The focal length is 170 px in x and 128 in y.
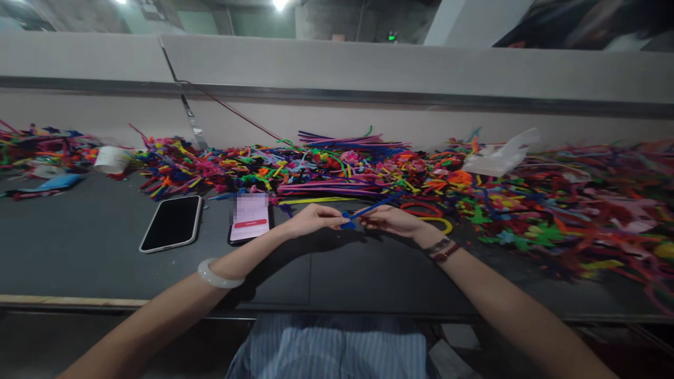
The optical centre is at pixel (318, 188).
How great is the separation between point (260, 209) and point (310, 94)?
511mm

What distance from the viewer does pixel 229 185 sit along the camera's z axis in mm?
456

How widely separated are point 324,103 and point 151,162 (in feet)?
1.966

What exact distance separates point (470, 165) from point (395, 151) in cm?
20.5

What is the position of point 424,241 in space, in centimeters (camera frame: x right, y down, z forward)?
(18.0, 11.9, 28.2)

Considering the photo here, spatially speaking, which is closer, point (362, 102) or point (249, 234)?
point (249, 234)

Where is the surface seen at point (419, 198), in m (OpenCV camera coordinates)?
(0.267, 0.032, 0.438)

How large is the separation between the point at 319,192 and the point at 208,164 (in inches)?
11.58

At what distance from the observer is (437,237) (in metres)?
0.272

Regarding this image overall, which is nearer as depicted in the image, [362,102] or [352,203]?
[352,203]

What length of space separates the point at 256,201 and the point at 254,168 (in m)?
0.153

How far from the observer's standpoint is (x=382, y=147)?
59.1 centimetres

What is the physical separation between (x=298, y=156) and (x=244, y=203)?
28.1 cm

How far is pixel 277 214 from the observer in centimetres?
37.4

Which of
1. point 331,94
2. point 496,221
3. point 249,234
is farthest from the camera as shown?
point 331,94

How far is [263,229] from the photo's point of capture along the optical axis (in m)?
0.326

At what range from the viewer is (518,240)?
305 mm

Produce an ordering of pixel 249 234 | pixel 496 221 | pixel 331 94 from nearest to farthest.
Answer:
pixel 249 234
pixel 496 221
pixel 331 94

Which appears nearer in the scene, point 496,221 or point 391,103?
point 496,221

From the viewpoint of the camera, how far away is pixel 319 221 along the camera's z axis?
0.276m

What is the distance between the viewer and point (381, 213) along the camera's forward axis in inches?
11.90

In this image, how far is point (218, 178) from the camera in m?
0.459

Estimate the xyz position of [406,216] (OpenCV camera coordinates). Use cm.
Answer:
(15.5, 6.5, 29.2)
